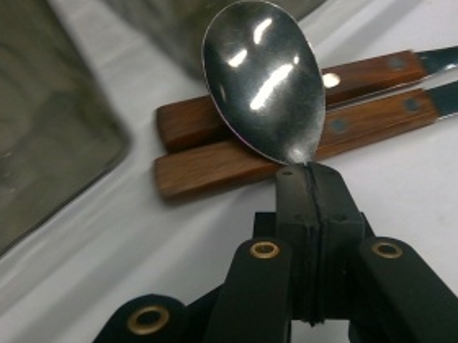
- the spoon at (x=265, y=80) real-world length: 4.4 cm
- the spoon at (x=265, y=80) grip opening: 3.0 cm
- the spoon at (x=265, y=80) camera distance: 9.5 cm
